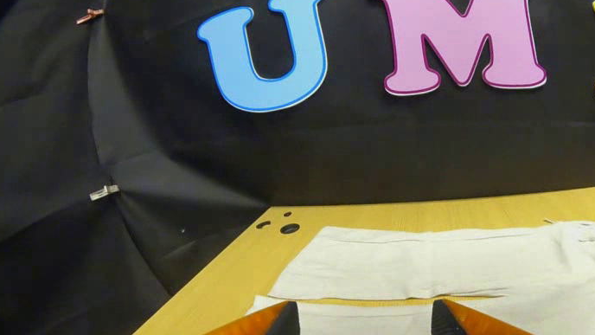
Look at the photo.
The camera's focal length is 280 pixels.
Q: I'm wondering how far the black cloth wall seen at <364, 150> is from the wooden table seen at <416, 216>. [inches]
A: Around 8.7 inches, point to point.
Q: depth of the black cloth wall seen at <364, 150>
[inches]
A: Maybe 24.2 inches.
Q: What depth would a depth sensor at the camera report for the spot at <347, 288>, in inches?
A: Approximately 16.9 inches.
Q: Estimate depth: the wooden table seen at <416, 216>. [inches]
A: Roughly 23.7 inches.
